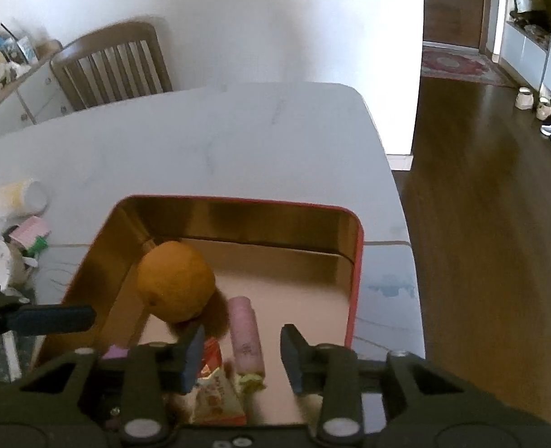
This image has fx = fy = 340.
The distance from the camera to point [324, 37] is 0.97 metres.
Measured from the camera, point [216, 360] is 0.18 metres away.
As far as I can tell, point [369, 98] is 1.14 metres from the camera.
As far as I can tell, point [152, 103] is 0.47 metres from the camera.
